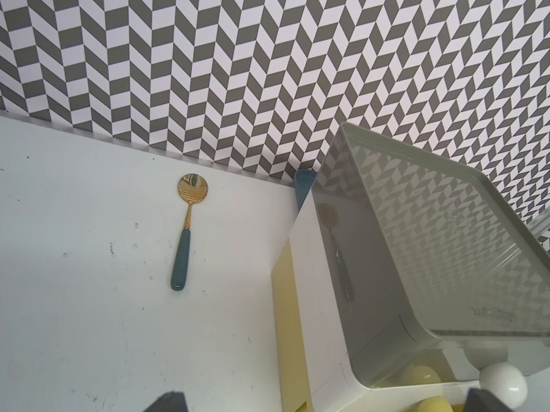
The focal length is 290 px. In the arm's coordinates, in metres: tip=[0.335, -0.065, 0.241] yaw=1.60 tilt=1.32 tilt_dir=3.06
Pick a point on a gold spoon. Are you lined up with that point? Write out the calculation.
Gold spoon: pixel (191, 185)
Where the gripper would land, going straight down: below the image
Gap right in the image ≈ -0.107 m
Gap up in the image ≈ 0.322 m
Image right, in the arm's axes = (cos(yaw), sin(yaw)) = (cos(1.60), sin(1.60)) = (-0.029, 1.000)
Image up, in the arm's axes = (-sin(yaw), cos(yaw)) = (-1.000, -0.029)
Move = gap right * image right + gap up * image up = -0.107 * (-0.029, 1.000) + 0.322 * (-1.000, -0.029) = (-0.319, -0.116) m
New position = tip + move = (0.335, -0.065) + (-0.319, -0.116) = (0.016, -0.181) m
Distance to move = sqrt((-0.319)^2 + (-0.116)^2) = 0.339 m
Lined up (within 0.02 m)? 0.339 >= 0.02, so no
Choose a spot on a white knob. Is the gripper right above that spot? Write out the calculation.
White knob: pixel (503, 381)
Where the gripper would land, going straight down: below the image
Gap right in the image ≈ 0.160 m
Gap up in the image ≈ 0.046 m
Image right, in the arm's axes = (cos(yaw), sin(yaw)) = (cos(1.60), sin(1.60)) = (-0.029, 1.000)
Image up, in the arm's axes = (-sin(yaw), cos(yaw)) = (-1.000, -0.029)
Move = gap right * image right + gap up * image up = 0.160 * (-0.029, 1.000) + 0.046 * (-1.000, -0.029) = (-0.051, 0.159) m
New position = tip + move = (0.335, -0.065) + (-0.051, 0.159) = (0.284, 0.094) m
Distance to move = sqrt((-0.051)^2 + 0.159^2) = 0.167 m
Lined up (within 0.02 m)? 0.167 >= 0.02, so no
